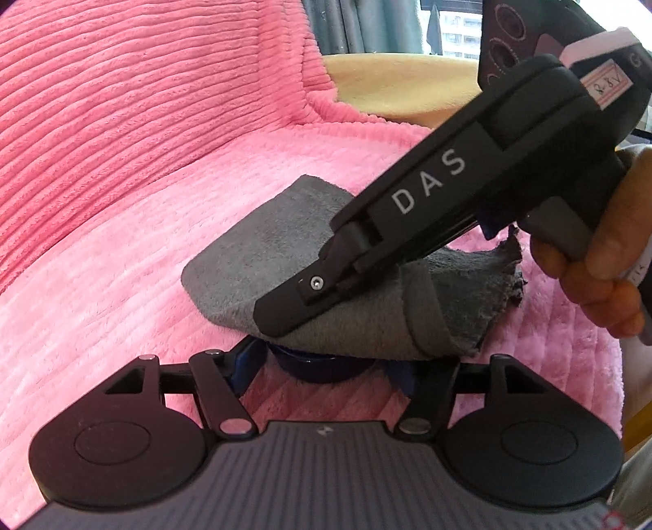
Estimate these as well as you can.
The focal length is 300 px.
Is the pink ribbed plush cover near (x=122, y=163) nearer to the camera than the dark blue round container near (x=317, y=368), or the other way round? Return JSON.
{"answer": "dark blue round container"}
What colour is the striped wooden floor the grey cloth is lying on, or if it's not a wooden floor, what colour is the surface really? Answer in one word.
Pink; it's a plush fabric cover, not a wooden floor.
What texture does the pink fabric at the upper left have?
Soft, raised parallel ribs
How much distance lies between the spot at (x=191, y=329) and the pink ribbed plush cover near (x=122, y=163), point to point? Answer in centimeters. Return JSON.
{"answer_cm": 27.5}
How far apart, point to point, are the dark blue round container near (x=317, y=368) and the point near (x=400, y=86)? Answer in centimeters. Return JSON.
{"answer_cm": 52.9}
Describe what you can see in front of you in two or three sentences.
A grey cloth lies on a pink plush cover, partly over a dark blue round object near my gripper. Another black hand-held gripper, held by a person's hand, reaches in from the right to the cloth. A curtain and a window are visible in the background.
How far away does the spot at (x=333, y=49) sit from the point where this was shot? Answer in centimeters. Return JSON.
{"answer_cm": 53.1}
